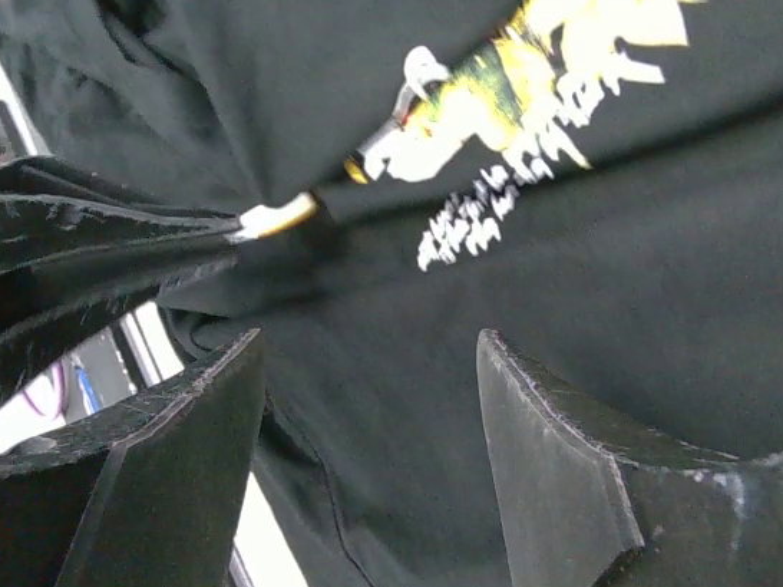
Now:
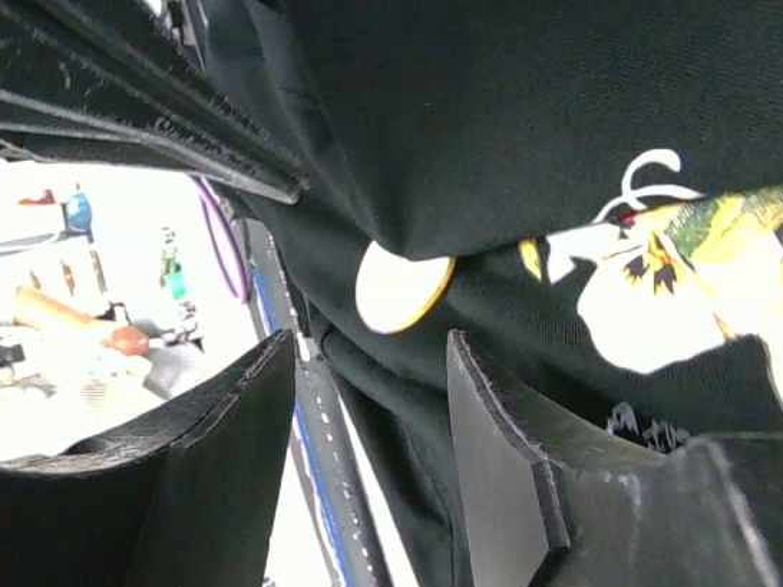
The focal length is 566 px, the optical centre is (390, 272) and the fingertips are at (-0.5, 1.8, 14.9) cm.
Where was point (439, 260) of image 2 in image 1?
[298, 198]
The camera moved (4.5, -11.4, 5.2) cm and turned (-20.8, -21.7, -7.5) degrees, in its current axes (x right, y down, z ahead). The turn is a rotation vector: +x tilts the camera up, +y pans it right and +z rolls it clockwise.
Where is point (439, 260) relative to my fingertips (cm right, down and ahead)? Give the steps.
Match in image 1: (298, 198)
Lens distortion: small
Without the rotation = (298, 198) rotated by (20.8, 21.7, 7.5) degrees = (547, -35)
Disparity in y = -35 − 260 = -295 px
Pixels from centre = -35 − 272 = -307 px
Depth = (focal length × move down − pixels from centre × move ahead) ÷ disparity = (566 × (-11.4) − (-307) × 5.2) ÷ (-295) = (-6452.4 − (-1596.4)) ÷ (-295) = -4856 ÷ (-295) = 16.5 cm
Right of the camera = (x − centre x) × depth ÷ focal length = (439 − 390) × 16.5 ÷ 566 = 1.4 cm
Down from the camera = (y − centre y) × depth ÷ focal length = (260 − 272) × 16.5 ÷ 566 = -0.3 cm
From the fingertips = (right, down, depth) − fingertips = (1.4, -0.3, 16.5) − (-0.5, 1.8, 14.9) = (1.9, -2.1, 1.6) cm
Would closing now pinch that exact spot? no
